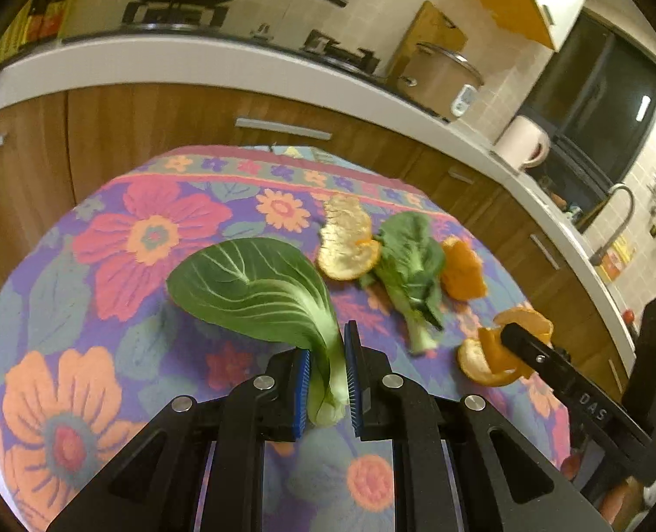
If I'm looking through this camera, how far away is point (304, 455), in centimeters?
About 11.3 centimeters from the camera.
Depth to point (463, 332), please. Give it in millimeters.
223 millimeters, roughly.
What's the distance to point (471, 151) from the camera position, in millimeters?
Close to 530 millimeters.
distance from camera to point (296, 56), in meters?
The depth is 0.300 meters.
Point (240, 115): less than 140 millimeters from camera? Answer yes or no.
No.
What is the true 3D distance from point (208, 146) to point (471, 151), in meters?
About 0.567 meters, straight-line.
